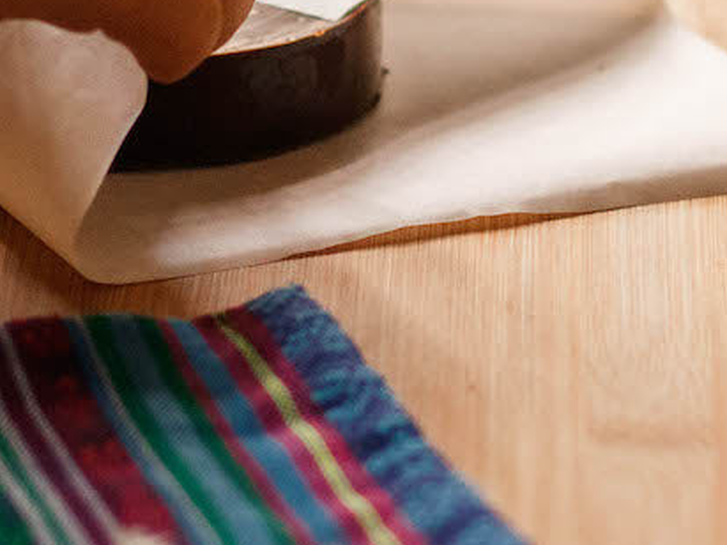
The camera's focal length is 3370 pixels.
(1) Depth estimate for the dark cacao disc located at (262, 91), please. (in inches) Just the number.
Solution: 22.7
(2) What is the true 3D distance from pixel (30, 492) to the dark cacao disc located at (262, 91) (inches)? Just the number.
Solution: 4.3
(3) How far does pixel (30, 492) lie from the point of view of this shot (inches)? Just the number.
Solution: 19.4
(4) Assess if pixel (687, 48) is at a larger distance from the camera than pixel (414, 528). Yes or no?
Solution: yes
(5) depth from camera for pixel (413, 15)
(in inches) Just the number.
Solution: 24.7
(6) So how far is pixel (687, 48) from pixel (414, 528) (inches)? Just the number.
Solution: 6.2
